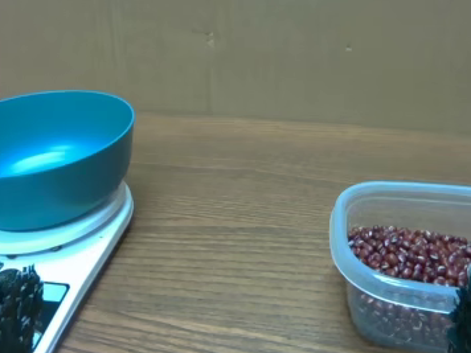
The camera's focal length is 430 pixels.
Question: On which side of the scale at <68, 250> does the gripper appear in the picture, right or left?
Answer: right

Question: Would the bowl at <50, 172> need to move right or left in this photo to end up aligned with the gripper?
Answer: right

Question: With respect to the picture, does the scale at <68, 250> head down or up to reach the bowl at <50, 172>?
Answer: up

Question: Assess: does a 400 mm forward motion of the gripper take the fingertips past the bowl at <50, 172>? (Y/N)
Answer: Y

Question: Does 120 mm of forward motion undershoot the scale at <68, 250>, in terms of where the gripper's fingertips end up? (Y/N)
Answer: Y

